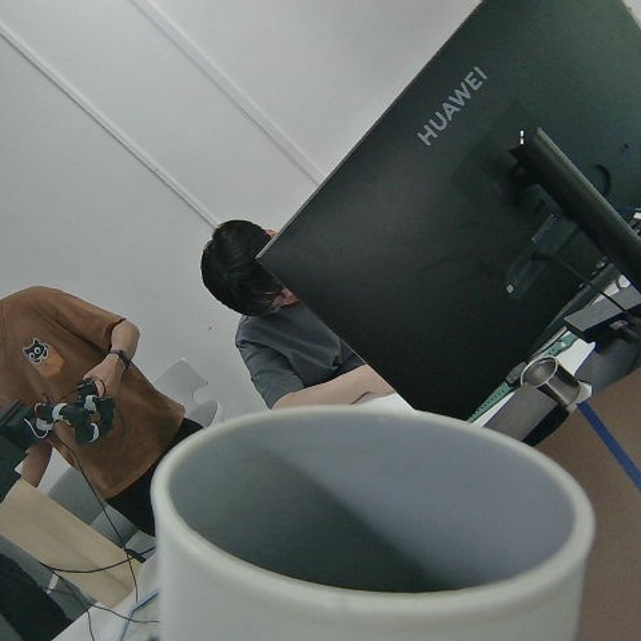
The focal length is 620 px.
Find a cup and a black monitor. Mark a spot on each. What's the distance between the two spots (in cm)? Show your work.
Cup: at (323, 524), depth: about 16.5 cm
Black monitor: at (433, 253), depth: about 67.8 cm
Gap in the image plane: about 19.1 cm
Depth gap = 67.8 - 16.5 = 51.3 cm
Total distance = sqrt(gap in the image plane^2 + depth gap^2) = sqrt(19.1^2 + 51.3^2) = 54.7 cm
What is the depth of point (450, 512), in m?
0.155
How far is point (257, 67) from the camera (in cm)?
228.1
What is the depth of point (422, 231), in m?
0.671
